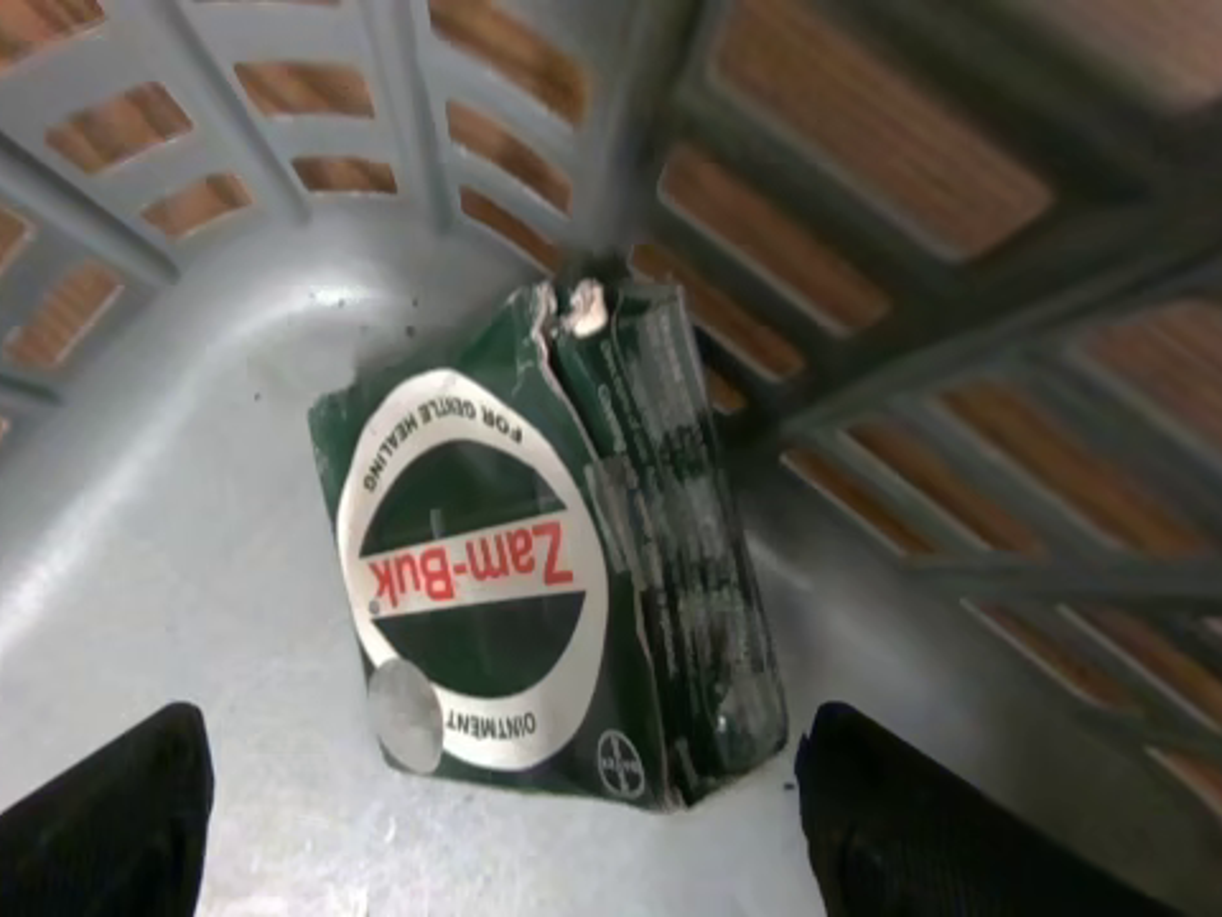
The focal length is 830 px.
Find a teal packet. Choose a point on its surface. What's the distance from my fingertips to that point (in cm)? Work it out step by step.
Where the fingertips would meet: at (487, 753), depth ≈ 9.5 cm
Teal packet: at (556, 612), depth ≈ 10.1 cm
Forward = object depth - fingertip depth = 10.1 - 9.5 = 0.6 cm
Right of the fingertips ≈ 0.8 cm
Down from the fingertips ≈ -1.5 cm
Distance = sqrt(forward^2 + right^2 + down^2) = sqrt(0.6^2 + 0.8^2 + (-1.5)^2) = 1.8 cm
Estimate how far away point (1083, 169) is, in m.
0.05
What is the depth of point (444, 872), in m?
0.15
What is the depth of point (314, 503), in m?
0.15
